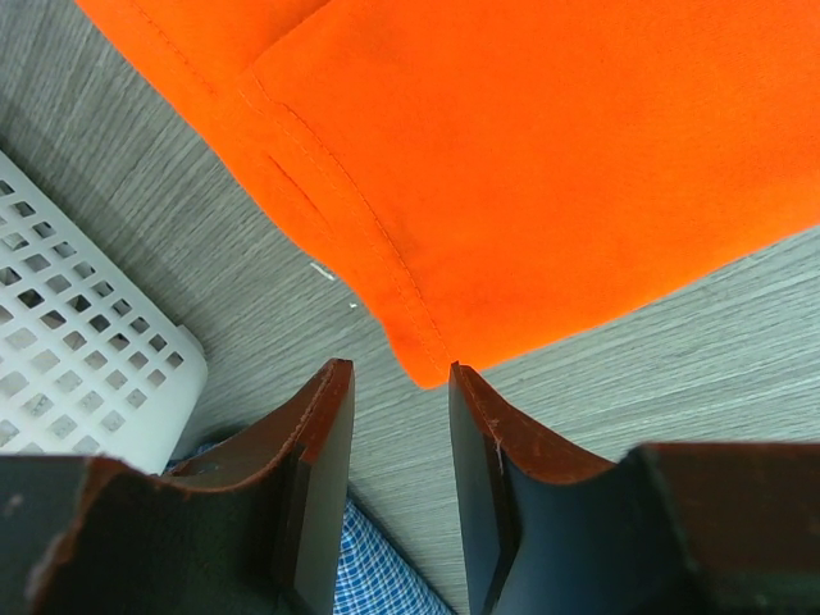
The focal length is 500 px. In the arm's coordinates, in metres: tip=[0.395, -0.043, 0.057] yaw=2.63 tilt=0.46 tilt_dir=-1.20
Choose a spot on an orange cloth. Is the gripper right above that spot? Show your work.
Orange cloth: pixel (514, 172)
Going straight down, the gripper lands at: (433, 316)
Error right in the picture ≈ 0.021 m
Error up in the picture ≈ 0.052 m
Picture right, in the arm's axes = (cos(yaw), sin(yaw)) = (cos(2.63), sin(2.63)) = (-0.872, 0.490)
Picture up, in the arm's axes = (-sin(yaw), cos(yaw)) = (-0.490, -0.872)
Move = error right × picture right + error up × picture up = 0.021 × (-0.872, 0.490) + 0.052 × (-0.490, -0.872) = (-0.044, -0.035) m
Target = tip + move = (0.395, -0.043) + (-0.044, -0.035) = (0.351, -0.078) m
Distance to move = √((-0.044)² + (-0.035)²) = 0.056 m
Lined up (within 0.02 m)? 0.056 ≥ 0.02, so no
